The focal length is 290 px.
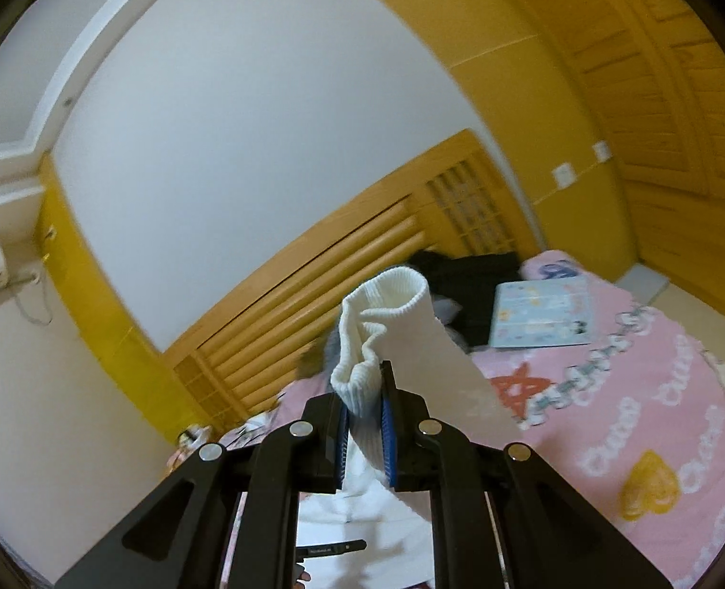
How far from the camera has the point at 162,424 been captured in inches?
57.65

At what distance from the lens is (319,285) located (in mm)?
1073

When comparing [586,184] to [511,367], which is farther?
[586,184]

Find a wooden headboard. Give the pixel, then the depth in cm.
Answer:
(321, 306), 108.7 cm

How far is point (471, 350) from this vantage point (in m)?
0.755

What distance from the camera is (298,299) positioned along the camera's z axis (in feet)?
3.590

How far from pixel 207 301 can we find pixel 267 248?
397 millimetres

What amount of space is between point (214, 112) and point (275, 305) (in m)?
0.855

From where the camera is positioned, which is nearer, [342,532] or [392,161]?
[342,532]

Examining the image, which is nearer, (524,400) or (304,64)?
(524,400)

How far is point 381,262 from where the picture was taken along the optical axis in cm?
102.2

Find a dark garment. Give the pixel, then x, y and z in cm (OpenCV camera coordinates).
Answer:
(468,278), at (32.7, -5.1, 85.8)

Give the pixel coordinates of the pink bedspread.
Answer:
(621, 411)

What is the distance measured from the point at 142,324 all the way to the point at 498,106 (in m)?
1.947

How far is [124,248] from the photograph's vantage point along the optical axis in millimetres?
1126

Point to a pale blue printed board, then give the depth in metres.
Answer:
[542,313], 0.656 metres

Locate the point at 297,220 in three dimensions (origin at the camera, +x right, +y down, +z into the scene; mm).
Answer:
(-239, -275, 1043)

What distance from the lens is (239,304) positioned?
1148 millimetres

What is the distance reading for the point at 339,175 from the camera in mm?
980

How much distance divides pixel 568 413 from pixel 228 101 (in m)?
1.443

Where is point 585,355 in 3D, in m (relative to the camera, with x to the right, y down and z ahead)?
(0.489, 0.131, 0.493)
